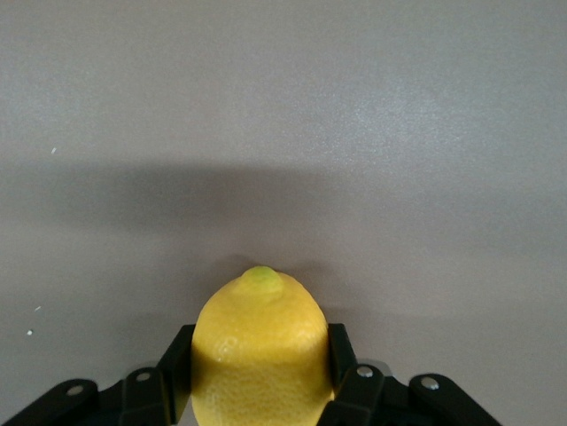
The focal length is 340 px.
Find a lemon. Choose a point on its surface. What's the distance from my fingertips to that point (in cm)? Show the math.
Where the fingertips would meet: pixel (263, 339), depth: about 16.4 cm
Lemon: pixel (260, 342), depth: about 12.6 cm
Forward = object depth - fingertip depth = 12.6 - 16.4 = -3.8 cm
Right of the fingertips: about 0.2 cm
Down from the fingertips: about -1.3 cm
Straight-line distance = sqrt(forward^2 + right^2 + down^2) = sqrt((-3.8)^2 + 0.2^2 + (-1.3)^2) = 4.0 cm
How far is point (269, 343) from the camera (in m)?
0.13
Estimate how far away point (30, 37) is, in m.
0.16
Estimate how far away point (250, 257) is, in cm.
17.0
